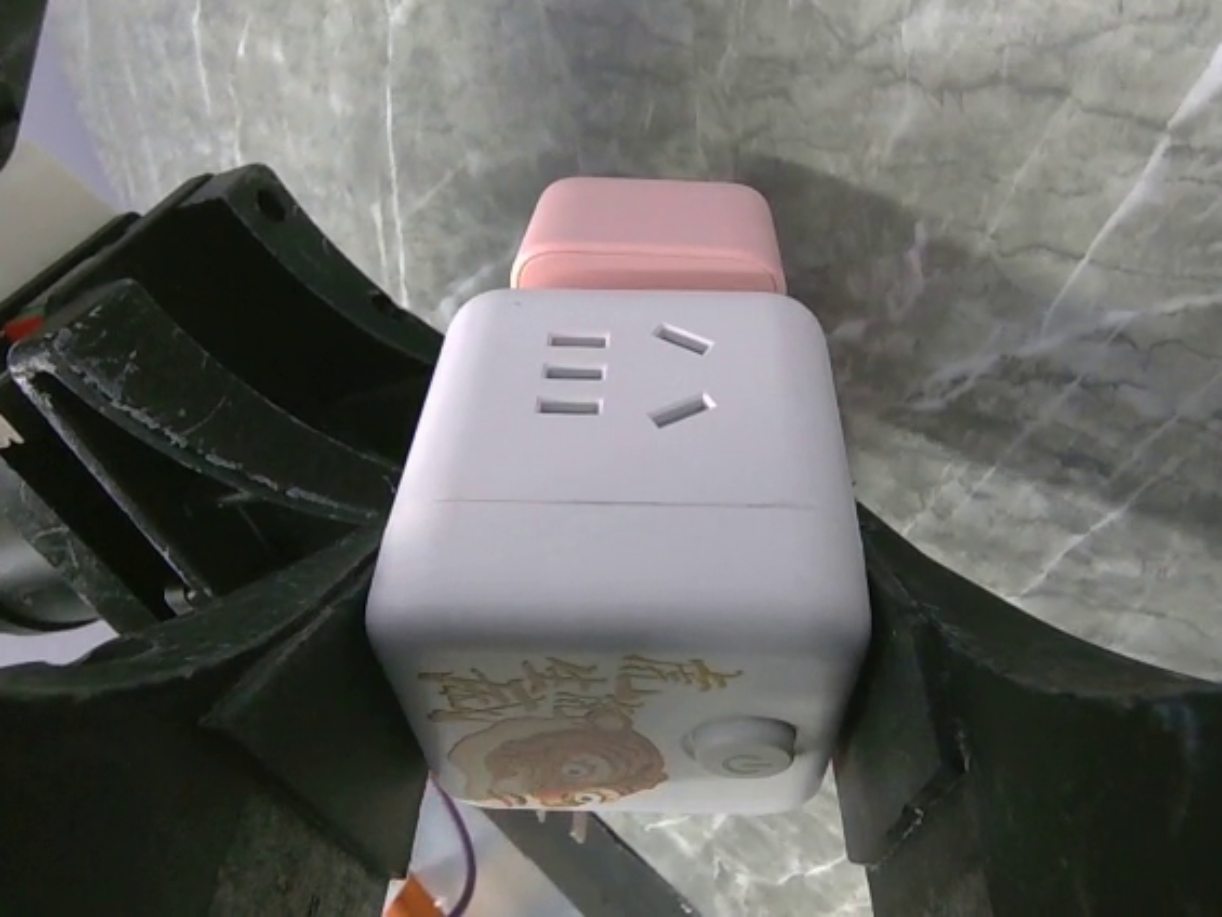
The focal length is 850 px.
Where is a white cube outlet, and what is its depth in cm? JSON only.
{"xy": [617, 619], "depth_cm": 8.8}
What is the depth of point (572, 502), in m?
0.10
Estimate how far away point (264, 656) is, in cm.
7.9
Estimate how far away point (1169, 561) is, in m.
0.14
